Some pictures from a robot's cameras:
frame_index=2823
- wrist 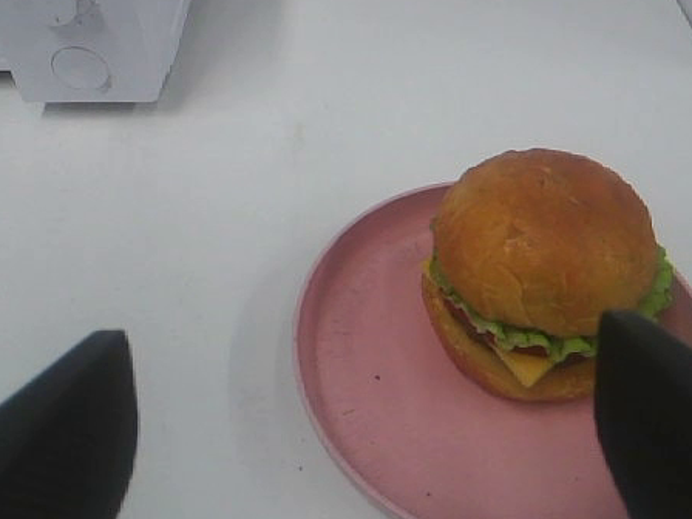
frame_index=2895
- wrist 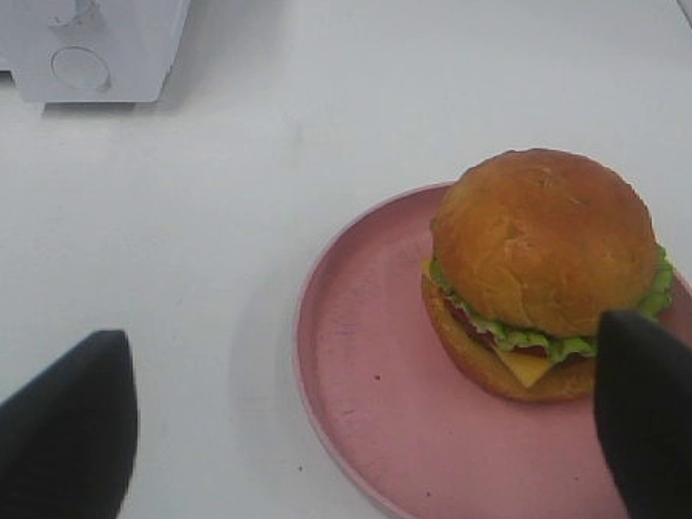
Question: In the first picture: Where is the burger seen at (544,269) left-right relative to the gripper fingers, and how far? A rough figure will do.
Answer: right by 8 centimeters

